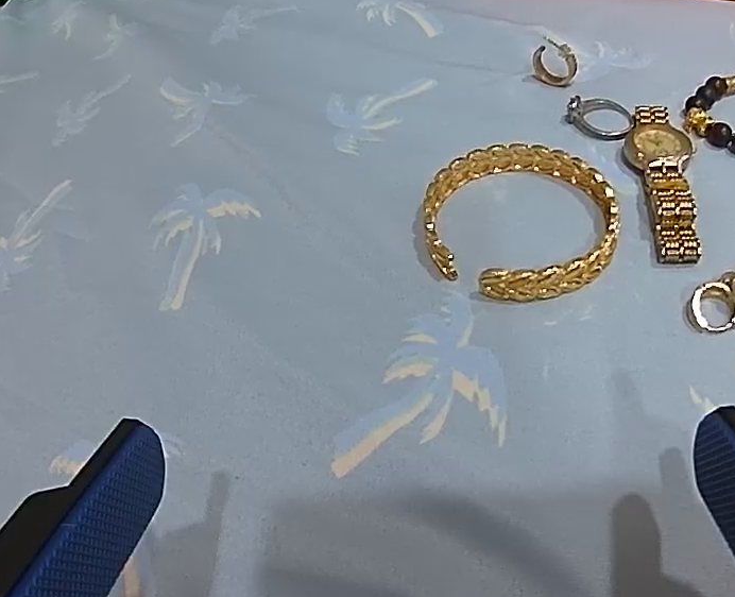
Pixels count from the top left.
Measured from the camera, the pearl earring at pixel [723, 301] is 6.1 inches away.
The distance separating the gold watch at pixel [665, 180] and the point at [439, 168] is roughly 2.9 inches.
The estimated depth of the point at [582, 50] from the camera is 9.7 inches.
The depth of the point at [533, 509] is 5.3 inches.
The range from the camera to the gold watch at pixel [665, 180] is 7.1 inches.
